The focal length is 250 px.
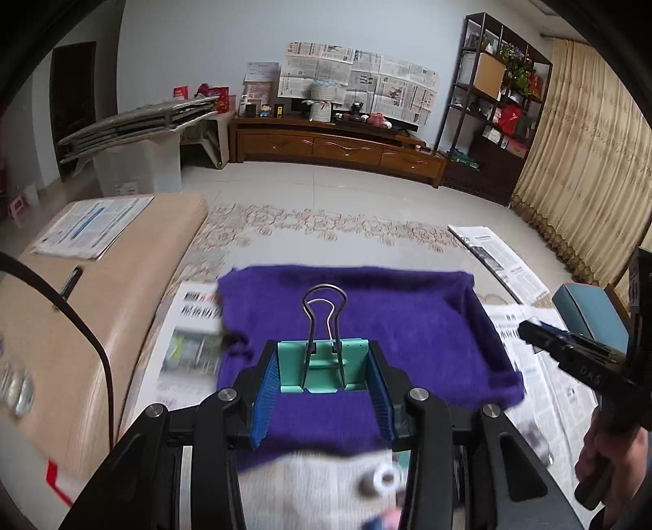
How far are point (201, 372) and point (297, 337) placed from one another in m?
0.116

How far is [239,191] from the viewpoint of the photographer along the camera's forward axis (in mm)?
1442

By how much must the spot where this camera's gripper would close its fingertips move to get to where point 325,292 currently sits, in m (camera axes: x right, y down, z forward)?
(0.005, -0.024, 0.201)

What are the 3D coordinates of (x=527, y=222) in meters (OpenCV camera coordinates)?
(2.229, -0.667, 1.978)

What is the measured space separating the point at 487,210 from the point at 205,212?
2.414m

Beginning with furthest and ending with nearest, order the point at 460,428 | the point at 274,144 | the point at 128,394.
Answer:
1. the point at 274,144
2. the point at 128,394
3. the point at 460,428

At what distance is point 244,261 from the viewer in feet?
1.207

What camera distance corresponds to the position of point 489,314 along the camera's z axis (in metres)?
0.356

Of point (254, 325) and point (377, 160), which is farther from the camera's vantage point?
point (377, 160)

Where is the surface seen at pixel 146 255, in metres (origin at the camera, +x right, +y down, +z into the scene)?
(-0.246, -0.040, 0.289)

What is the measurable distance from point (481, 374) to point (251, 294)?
313 millimetres

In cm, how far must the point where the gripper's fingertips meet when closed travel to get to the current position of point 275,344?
3.1

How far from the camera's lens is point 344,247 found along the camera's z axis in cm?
42.5

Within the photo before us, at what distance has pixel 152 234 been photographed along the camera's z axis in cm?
32.0

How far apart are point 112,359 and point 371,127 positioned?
205.5 cm

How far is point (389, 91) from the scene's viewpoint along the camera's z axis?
1.523 metres

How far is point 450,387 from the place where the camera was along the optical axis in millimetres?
252

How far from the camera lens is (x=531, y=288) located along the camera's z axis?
0.428m

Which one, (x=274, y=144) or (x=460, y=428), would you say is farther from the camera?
(x=274, y=144)

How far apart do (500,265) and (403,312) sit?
0.340 m

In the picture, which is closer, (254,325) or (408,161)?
(254,325)

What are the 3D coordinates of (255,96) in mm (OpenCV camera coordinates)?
(-597, -1673, 1726)

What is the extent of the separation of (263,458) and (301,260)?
0.923 ft

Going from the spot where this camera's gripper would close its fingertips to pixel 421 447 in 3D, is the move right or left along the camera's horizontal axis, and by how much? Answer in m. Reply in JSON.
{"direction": "right", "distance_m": 0.025}

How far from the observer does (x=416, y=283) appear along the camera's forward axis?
35.0 cm

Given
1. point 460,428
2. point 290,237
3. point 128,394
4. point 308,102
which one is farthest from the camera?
point 308,102

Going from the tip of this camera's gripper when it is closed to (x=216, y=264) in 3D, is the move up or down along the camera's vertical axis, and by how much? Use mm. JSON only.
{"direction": "up", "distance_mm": 64}
